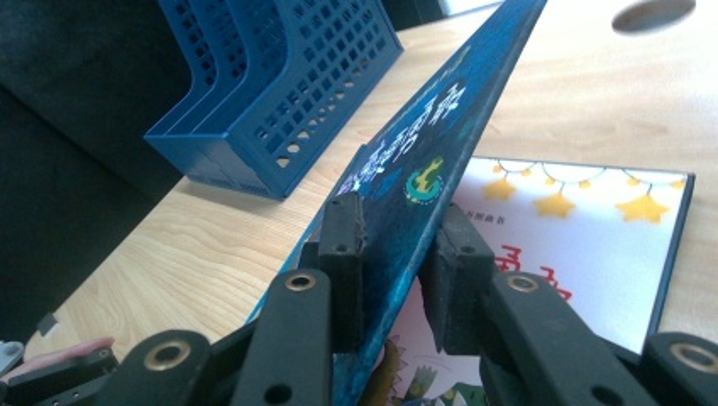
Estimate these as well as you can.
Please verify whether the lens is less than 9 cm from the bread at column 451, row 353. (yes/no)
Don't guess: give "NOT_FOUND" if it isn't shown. NOT_FOUND
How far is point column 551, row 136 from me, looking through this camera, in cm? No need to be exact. 25 cm
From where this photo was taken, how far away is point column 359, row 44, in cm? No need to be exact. 43 cm
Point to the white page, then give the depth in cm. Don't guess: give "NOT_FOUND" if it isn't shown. column 585, row 229, 20 cm
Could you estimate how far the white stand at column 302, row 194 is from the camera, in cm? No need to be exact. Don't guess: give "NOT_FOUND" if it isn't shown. NOT_FOUND
